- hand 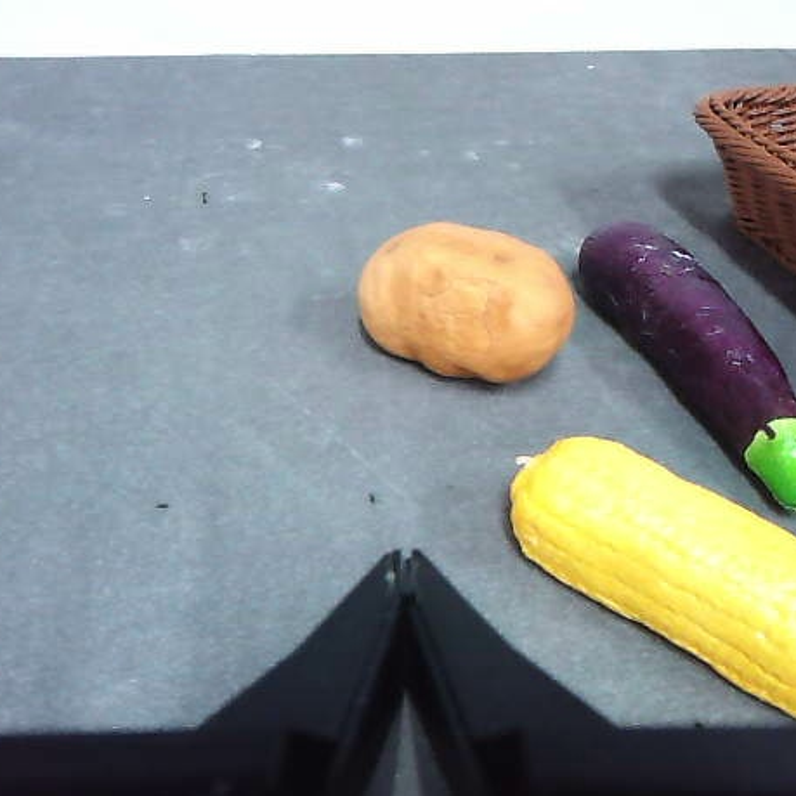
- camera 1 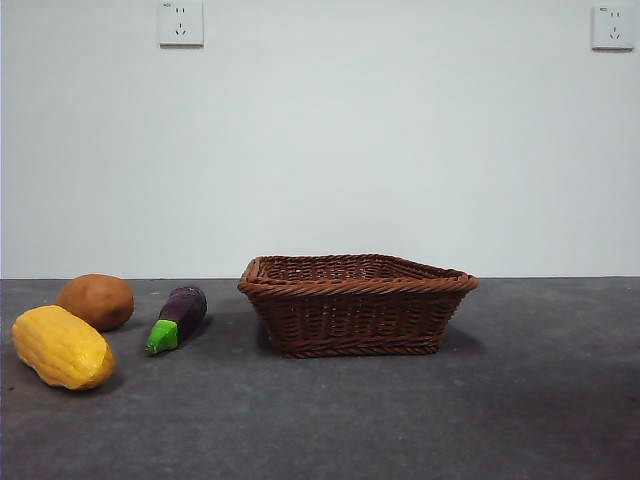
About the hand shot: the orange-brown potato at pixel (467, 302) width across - 0.06 m
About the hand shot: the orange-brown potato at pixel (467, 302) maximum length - 0.09 m
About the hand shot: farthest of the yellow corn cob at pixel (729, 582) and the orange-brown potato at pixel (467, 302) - the orange-brown potato
